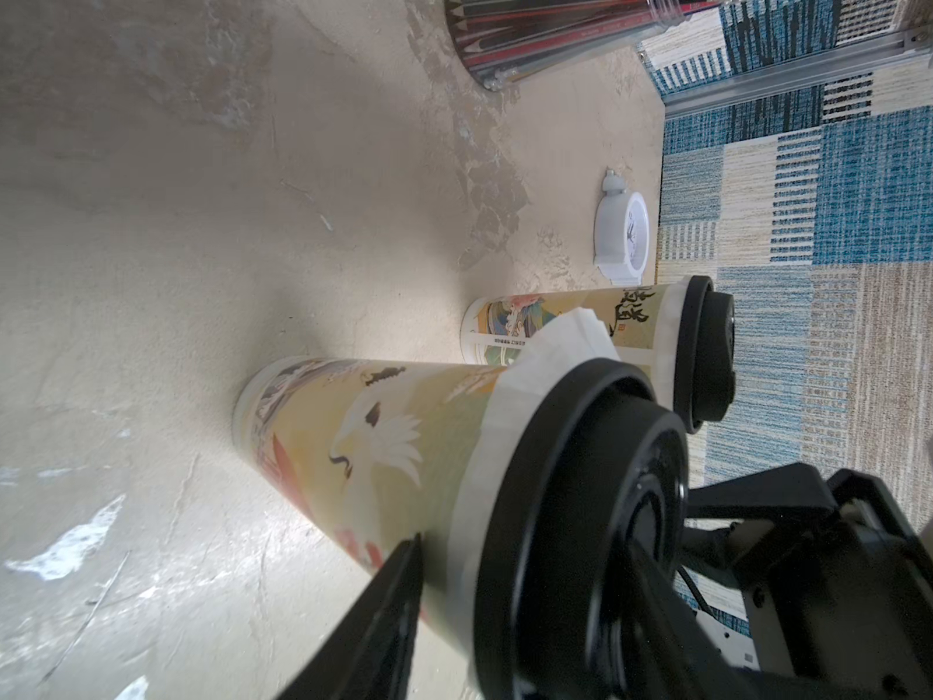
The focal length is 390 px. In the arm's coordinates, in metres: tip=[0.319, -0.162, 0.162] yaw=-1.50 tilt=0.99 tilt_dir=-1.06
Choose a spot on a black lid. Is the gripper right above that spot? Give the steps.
Black lid: pixel (584, 514)
Where the gripper would land: (247, 429)
Offset right in the image ≈ -0.005 m (measured parallel to the ground, though from here the point appears right of the landing spot)
Offset up in the image ≈ 0.019 m (measured parallel to the ground, though from here the point appears below the landing spot)
Image right, in the arm's axes = (cos(yaw), sin(yaw)) = (cos(-1.50), sin(-1.50)) = (0.071, -0.997)
Image up, in the arm's axes = (-sin(yaw), cos(yaw)) = (0.997, 0.071)
Move = offset right × image right + offset up × image up = -0.005 × (0.071, -0.997) + 0.019 × (0.997, 0.071) = (0.019, 0.006) m
Goal = tip + move = (0.319, -0.162) + (0.019, 0.006) = (0.338, -0.156) m
Distance to move = √(0.019² + 0.006²) = 0.01992 m
Lined up (within 0.02 m)? 0.01992 < 0.02, so yes
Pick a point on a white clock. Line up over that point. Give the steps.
White clock: pixel (621, 233)
Where the gripper would land: (247, 429)
Offset right in the image ≈ 0.395 m
Offset up in the image ≈ 0.130 m
Image right, in the arm's axes = (cos(yaw), sin(yaw)) = (cos(-1.50), sin(-1.50)) = (0.071, -0.997)
Image up, in the arm's axes = (-sin(yaw), cos(yaw)) = (0.997, 0.071)
Move = offset right × image right + offset up × image up = 0.395 × (0.071, -0.997) + 0.130 × (0.997, 0.071) = (0.158, -0.385) m
Goal = tip + move = (0.319, -0.162) + (0.158, -0.385) = (0.477, -0.547) m
Distance to move = √(0.158² + (-0.385)²) = 0.416 m
Already lined up (within 0.02 m)? 0.416 ≥ 0.02, so no
